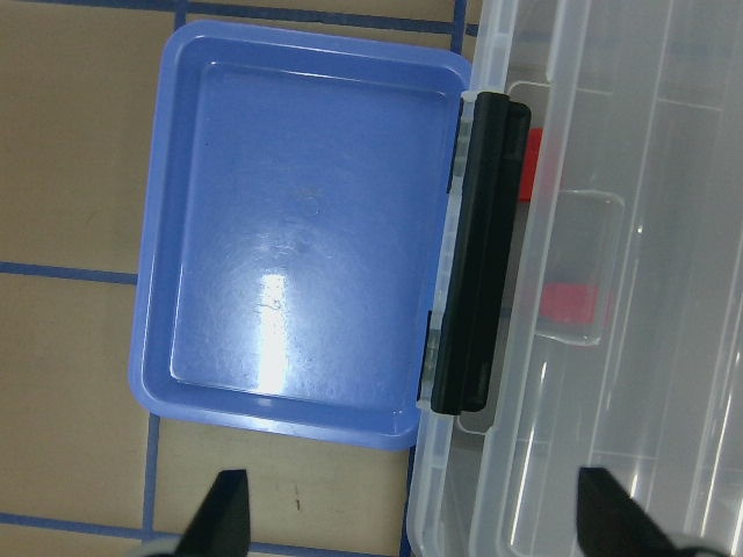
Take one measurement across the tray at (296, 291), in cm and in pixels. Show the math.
Physical size: about 33.4 cm
Opposite edges: (262, 430), (320, 34)
Apparent size = sqrt((320 - 262)^2 + (430 - 34)^2) = 400 px
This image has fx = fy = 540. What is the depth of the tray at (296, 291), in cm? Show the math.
Depth = focal length * physical size / apparent size = 540 * 33.4 / 400 = 45.1 cm
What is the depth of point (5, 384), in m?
0.491
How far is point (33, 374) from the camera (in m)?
0.489
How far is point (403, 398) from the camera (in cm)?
47.9
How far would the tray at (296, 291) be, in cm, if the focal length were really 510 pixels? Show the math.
Depth = focal length * physical size / apparent size = 510 * 33.4 / 400 = 42.6 cm
